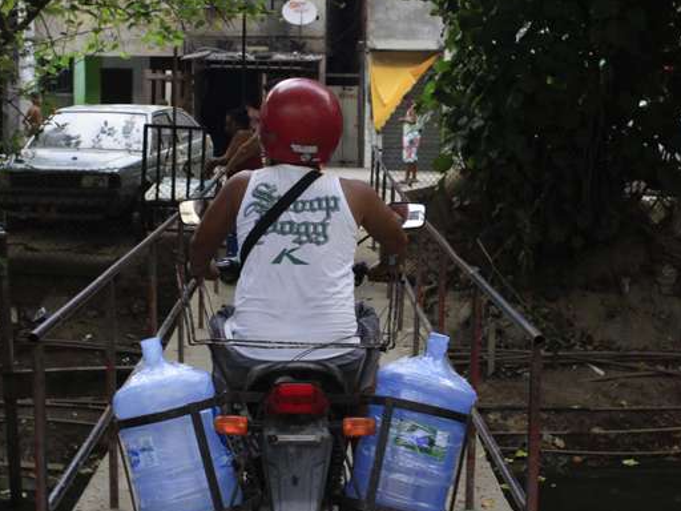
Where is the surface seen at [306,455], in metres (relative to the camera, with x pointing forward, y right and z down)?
(3.28, -0.09, 0.56)

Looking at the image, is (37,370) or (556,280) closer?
(37,370)

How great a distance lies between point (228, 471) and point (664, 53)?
7.97m

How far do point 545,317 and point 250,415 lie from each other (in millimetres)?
7795

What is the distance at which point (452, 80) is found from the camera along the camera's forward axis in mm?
11386

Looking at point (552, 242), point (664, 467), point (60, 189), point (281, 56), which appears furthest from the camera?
point (281, 56)

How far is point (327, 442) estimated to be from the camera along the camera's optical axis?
3.31 meters

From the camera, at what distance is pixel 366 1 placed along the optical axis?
1067 inches

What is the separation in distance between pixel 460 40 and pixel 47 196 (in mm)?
5497

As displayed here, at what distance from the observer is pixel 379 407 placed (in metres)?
3.65

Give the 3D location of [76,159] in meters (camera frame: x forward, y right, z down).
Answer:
(13.88, -3.13, -1.14)

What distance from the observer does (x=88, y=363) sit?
1157 centimetres

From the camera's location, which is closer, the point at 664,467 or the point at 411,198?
the point at 664,467

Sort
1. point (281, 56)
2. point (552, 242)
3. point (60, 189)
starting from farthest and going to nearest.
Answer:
point (281, 56) > point (60, 189) > point (552, 242)

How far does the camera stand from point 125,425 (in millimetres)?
3551

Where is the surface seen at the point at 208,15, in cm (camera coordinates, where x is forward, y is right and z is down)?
(1280, -145, -263)

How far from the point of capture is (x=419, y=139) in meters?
23.3

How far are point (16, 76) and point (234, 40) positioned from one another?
16393 millimetres

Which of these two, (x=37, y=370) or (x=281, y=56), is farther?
(x=281, y=56)

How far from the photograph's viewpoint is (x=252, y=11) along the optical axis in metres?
11.9

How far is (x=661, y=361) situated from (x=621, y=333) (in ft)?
1.67

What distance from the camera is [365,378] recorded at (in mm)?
3661

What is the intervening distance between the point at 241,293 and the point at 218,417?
1.42 feet
